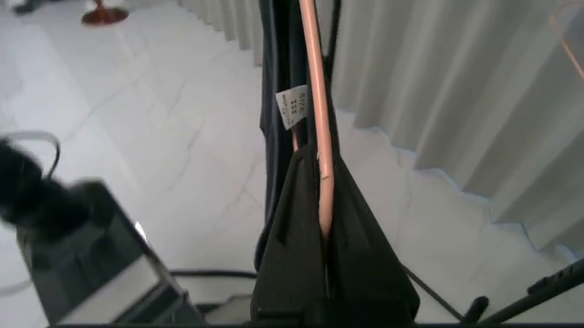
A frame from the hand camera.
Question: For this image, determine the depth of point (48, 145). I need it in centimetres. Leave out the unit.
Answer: 170.1

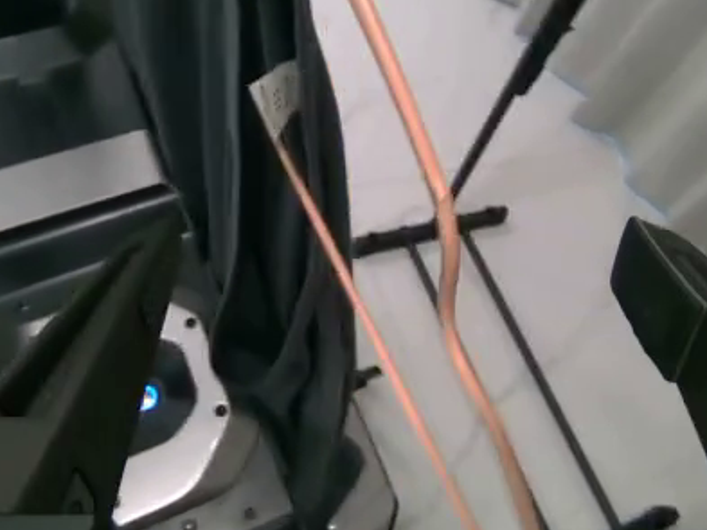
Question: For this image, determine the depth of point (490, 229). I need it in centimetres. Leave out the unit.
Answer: 139.3

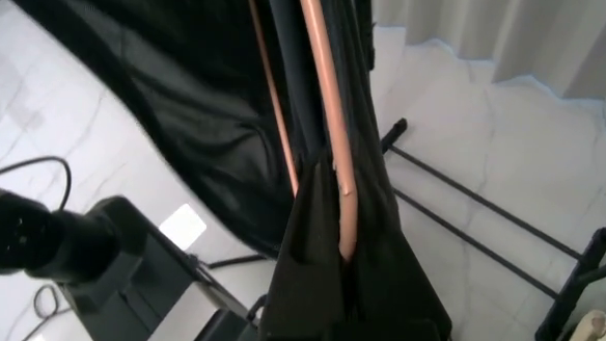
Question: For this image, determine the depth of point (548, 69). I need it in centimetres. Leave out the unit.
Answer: 121.8

